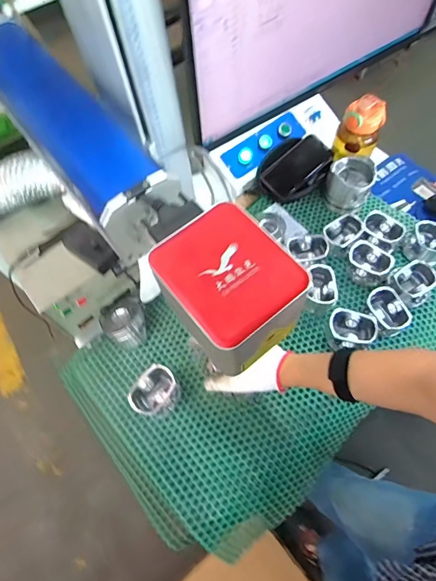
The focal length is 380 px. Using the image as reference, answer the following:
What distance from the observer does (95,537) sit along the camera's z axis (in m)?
1.221

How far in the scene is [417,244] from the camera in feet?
2.322

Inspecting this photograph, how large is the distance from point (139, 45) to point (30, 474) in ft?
4.401

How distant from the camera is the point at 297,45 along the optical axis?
22.39 inches

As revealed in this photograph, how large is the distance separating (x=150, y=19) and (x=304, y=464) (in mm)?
641

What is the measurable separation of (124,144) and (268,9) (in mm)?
249

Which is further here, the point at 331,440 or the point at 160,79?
the point at 331,440

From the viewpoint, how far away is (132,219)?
0.416 m

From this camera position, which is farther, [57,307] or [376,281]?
[376,281]

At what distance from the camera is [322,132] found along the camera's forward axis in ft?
2.984

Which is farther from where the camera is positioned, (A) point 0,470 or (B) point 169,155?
(A) point 0,470

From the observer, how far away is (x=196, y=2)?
0.392m

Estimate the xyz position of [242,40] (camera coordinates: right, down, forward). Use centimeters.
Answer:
(3.0, -31.4, 46.8)

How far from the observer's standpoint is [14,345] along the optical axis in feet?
4.785

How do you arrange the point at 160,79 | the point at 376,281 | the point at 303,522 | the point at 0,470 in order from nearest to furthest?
1. the point at 160,79
2. the point at 376,281
3. the point at 303,522
4. the point at 0,470

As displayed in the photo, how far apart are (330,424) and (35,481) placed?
109.4 centimetres

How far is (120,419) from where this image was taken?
63.2 centimetres

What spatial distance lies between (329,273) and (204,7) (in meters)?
0.457

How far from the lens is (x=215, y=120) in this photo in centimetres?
55.0

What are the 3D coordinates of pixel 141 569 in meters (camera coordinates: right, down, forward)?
(-0.228, 0.827, 1.181)

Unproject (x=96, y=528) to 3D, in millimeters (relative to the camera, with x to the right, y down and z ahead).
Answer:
(-377, 739, 1232)

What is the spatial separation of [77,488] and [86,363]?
81.5 cm

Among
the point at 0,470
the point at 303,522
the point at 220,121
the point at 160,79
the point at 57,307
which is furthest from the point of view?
the point at 0,470
